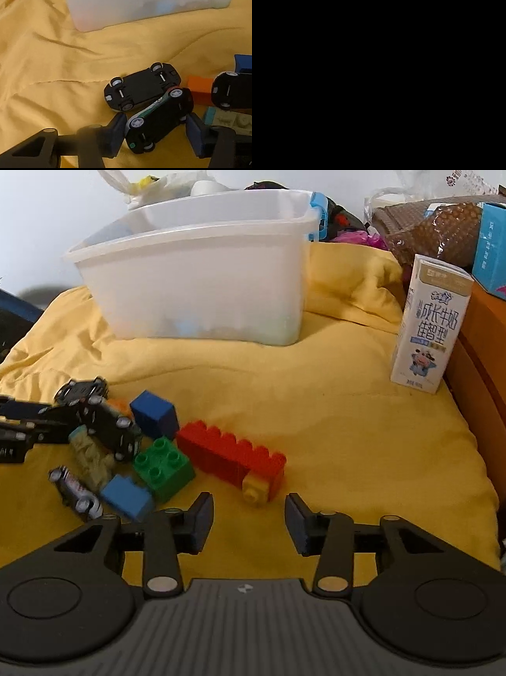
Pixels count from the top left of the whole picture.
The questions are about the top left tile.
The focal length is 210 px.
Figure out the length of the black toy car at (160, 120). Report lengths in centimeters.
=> 5.8 centimeters
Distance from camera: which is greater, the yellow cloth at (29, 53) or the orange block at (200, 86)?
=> The yellow cloth
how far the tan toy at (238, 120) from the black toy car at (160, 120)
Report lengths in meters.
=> 0.063 meters
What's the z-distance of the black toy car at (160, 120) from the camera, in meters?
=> 0.141 meters
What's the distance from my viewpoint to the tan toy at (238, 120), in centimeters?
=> 15.3 centimeters
